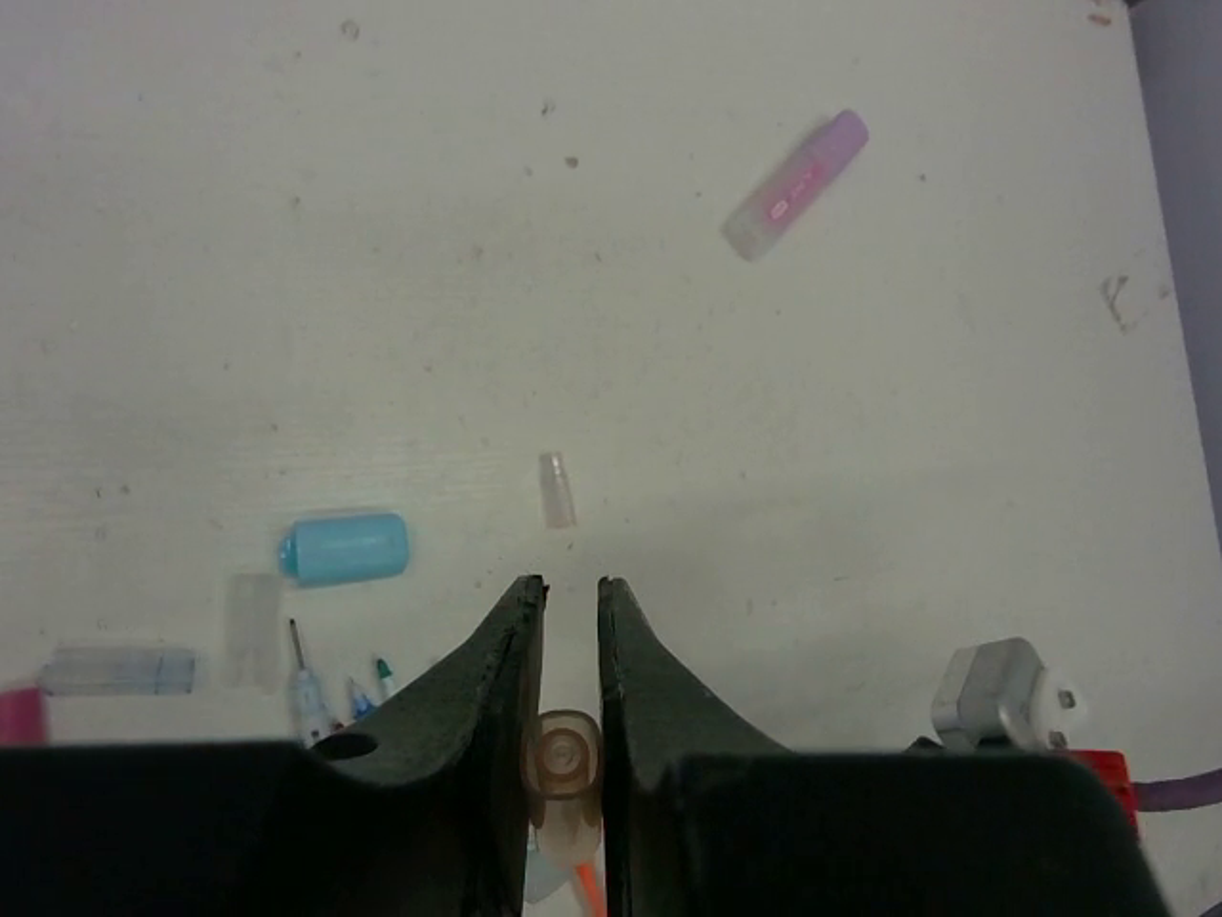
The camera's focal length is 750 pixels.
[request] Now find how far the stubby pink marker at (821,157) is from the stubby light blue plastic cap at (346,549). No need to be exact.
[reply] Approximately 13 inches.
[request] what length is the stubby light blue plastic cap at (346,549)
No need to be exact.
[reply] Approximately 2 inches.
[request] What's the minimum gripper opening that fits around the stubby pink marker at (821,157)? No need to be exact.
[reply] Approximately 1 inch.
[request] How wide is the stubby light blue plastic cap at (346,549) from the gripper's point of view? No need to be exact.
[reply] Approximately 1 inch.
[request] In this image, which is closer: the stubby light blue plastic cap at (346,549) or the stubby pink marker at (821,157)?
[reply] The stubby light blue plastic cap.
